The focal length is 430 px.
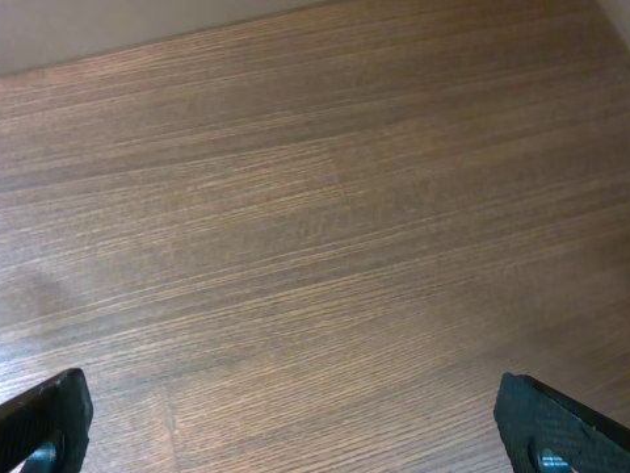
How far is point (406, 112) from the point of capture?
0.382 m

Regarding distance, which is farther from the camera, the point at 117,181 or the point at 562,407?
the point at 117,181

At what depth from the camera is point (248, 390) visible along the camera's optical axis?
0.298 metres

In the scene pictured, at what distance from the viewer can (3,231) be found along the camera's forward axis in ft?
1.040

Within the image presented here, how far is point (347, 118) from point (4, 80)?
11.74 inches

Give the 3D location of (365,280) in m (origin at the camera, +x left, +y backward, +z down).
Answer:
(-0.039, -0.331, 0.034)

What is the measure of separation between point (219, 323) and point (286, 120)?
0.180 metres

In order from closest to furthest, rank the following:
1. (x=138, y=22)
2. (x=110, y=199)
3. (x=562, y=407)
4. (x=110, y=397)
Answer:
(x=562, y=407) → (x=110, y=397) → (x=110, y=199) → (x=138, y=22)

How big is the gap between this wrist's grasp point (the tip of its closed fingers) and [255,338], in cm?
22.3

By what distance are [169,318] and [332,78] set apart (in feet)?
0.819

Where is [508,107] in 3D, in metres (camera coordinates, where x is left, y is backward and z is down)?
(-0.178, -0.394, -0.119)

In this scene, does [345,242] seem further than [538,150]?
No

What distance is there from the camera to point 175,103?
14.34 inches

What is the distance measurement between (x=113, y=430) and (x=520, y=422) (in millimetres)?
280

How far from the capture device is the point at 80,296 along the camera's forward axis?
308 millimetres

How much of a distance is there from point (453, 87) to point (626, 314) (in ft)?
0.785

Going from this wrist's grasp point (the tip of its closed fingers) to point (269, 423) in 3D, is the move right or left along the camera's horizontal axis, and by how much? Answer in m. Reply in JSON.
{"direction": "left", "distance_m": 0.029}

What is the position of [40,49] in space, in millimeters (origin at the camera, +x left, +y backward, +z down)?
(232, -350, -158)

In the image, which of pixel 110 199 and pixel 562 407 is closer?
pixel 562 407

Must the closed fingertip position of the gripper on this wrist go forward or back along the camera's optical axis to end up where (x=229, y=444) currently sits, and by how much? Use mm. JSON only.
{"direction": "forward", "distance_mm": 192}

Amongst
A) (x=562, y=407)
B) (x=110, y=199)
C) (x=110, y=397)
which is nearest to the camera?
(x=562, y=407)

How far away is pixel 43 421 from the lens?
0.249ft

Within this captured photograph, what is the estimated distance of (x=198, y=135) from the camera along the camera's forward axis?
1.169 feet

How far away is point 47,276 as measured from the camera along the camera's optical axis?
12.20 inches

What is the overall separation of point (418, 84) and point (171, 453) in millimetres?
360

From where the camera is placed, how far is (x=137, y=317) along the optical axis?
0.307 m

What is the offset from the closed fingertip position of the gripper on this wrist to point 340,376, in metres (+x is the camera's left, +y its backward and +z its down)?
(-0.021, -0.212, 0.066)
